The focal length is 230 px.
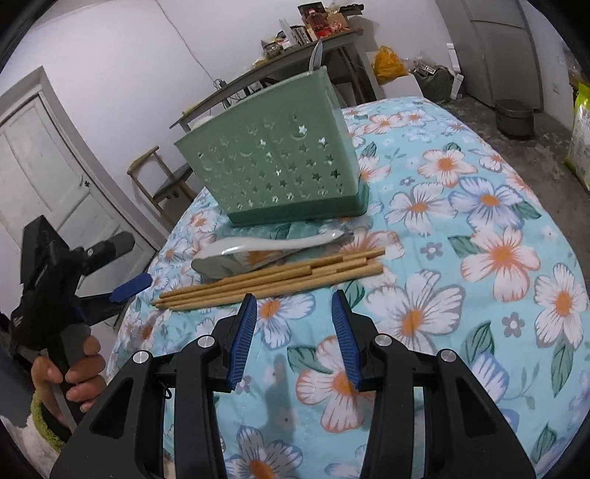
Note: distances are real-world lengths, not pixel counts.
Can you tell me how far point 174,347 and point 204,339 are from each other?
16.7 centimetres

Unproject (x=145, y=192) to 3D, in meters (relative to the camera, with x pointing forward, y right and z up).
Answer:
(1.325, -1.030, 0.359)

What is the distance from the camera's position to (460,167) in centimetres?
17.6

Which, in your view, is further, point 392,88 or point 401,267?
point 392,88

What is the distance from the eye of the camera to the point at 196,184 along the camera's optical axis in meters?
1.855

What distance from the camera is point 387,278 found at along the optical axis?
15.4 centimetres

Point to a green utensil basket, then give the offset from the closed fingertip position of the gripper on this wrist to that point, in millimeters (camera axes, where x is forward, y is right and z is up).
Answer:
(273,162), offset (78, -19, 114)

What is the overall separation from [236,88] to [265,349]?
46.66 inches

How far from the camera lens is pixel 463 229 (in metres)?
0.144

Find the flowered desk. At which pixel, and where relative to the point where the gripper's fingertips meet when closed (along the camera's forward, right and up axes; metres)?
[479,236], offset (0.003, 0.145, 0.042)

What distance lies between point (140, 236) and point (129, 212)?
24.8 centimetres

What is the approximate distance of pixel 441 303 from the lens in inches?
4.74

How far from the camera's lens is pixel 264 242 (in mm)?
215

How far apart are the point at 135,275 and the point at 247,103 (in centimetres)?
191.4

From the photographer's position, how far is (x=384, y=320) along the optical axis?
0.135 meters

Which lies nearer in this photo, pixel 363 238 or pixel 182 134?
pixel 363 238

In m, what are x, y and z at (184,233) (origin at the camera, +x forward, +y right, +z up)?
(0.334, -0.171, 0.017)

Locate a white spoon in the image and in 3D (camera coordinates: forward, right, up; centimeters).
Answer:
(258, 251), at (21.2, -3.2, -0.7)

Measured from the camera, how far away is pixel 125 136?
123.0 cm

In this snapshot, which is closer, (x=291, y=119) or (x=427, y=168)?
(x=291, y=119)
